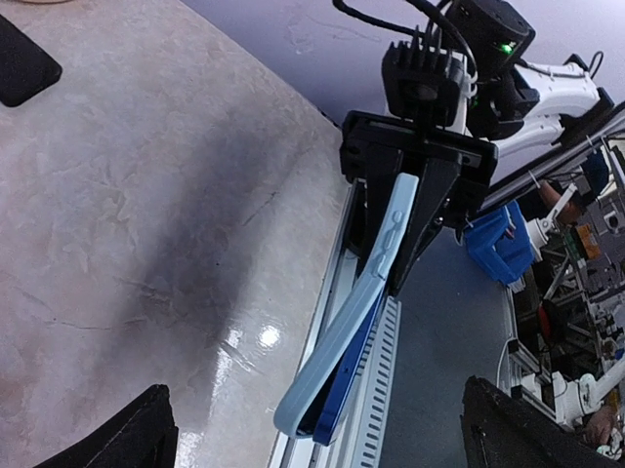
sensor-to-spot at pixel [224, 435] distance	23.2 centimeters.
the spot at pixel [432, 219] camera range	17.9 centimeters.
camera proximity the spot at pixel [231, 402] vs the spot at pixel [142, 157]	The spot at pixel [231, 402].
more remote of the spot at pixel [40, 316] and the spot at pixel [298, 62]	The spot at pixel [298, 62].
